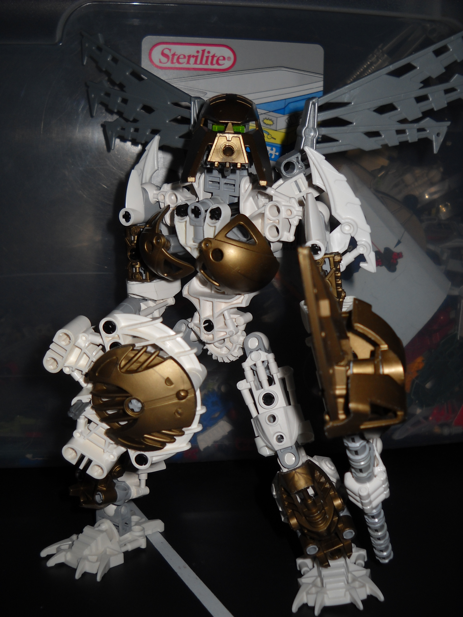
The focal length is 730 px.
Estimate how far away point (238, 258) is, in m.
0.264
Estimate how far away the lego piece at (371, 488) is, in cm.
29.4
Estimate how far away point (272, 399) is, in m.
0.271
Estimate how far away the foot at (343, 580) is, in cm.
31.0
